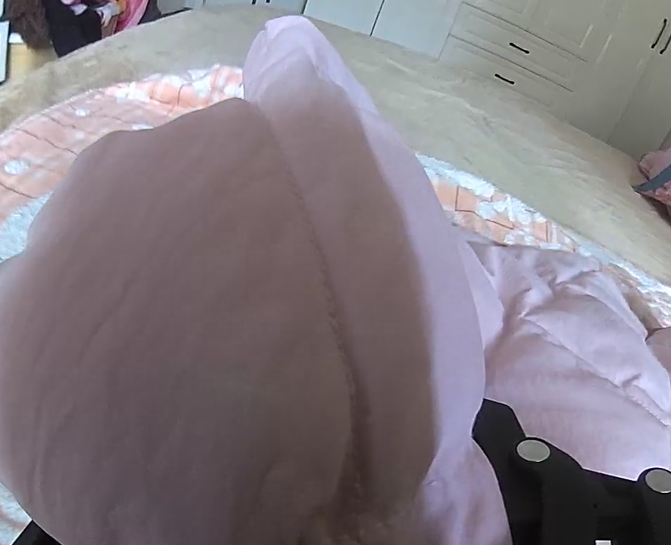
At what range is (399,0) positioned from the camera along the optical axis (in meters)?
1.964

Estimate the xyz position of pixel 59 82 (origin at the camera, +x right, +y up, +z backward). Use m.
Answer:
(-0.372, 0.246, -0.452)

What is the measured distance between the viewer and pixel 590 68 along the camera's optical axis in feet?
6.454

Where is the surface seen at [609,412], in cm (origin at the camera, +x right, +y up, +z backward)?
(9.3, -4.9, -12.2)

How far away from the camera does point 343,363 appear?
0.242 ft

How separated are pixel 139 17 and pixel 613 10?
2.426 m

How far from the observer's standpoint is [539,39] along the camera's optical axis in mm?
1945

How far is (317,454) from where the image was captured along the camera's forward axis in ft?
0.216

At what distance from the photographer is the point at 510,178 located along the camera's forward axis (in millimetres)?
669

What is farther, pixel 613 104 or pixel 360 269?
pixel 613 104

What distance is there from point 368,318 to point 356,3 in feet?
7.938

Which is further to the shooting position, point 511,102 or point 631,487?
point 511,102

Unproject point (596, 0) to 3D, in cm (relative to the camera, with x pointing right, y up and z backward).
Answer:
(139.7, 150.2, -171.5)

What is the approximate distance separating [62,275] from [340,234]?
51mm

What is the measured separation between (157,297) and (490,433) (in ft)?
0.217

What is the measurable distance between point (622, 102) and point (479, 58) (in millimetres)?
931

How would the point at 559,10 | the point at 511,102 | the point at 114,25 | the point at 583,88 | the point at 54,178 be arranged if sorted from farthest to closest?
the point at 583,88 → the point at 559,10 → the point at 114,25 → the point at 511,102 → the point at 54,178

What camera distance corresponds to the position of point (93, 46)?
0.588 metres

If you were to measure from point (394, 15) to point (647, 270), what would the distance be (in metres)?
1.994

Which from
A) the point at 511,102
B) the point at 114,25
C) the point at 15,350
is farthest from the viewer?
the point at 114,25

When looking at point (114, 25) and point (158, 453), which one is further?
point (114, 25)

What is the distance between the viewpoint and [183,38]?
72.1 centimetres

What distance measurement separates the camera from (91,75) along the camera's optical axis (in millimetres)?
490
